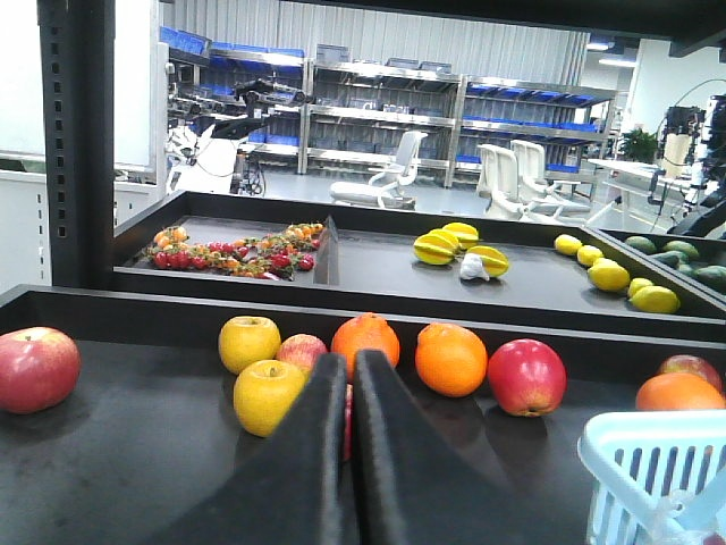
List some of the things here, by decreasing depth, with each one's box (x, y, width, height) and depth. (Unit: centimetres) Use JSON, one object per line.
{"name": "green avocado", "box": [624, 235, 33, 20], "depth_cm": 149.3}
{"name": "green avocado", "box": [662, 240, 38, 20], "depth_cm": 148.9}
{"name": "yellow lemon", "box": [554, 234, 29, 21], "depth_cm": 146.9}
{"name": "yellow lemon", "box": [576, 245, 27, 22], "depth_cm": 137.5}
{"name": "yellow lemon", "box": [588, 262, 42, 30], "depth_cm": 120.1}
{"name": "yellow lemon", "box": [627, 277, 26, 20], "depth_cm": 115.7}
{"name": "yellow lemon", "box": [628, 285, 53, 28], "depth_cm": 107.8}
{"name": "red apple", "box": [657, 354, 66, 38], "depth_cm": 73.1}
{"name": "orange fruit", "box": [330, 312, 70, 71], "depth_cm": 71.5}
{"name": "yellow apple", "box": [218, 316, 63, 59], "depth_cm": 69.8}
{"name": "orange fruit", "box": [415, 322, 73, 75], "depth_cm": 69.5}
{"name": "red apple", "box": [275, 334, 53, 41], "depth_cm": 68.6}
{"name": "red apple", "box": [488, 338, 79, 79], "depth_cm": 66.3}
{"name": "orange fruit", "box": [636, 372, 90, 38], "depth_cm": 64.4}
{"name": "yellow apple", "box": [233, 360, 74, 77], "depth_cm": 58.5}
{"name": "red apple", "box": [0, 327, 81, 87], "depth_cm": 57.8}
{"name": "light blue plastic basket", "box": [577, 410, 149, 135], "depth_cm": 43.1}

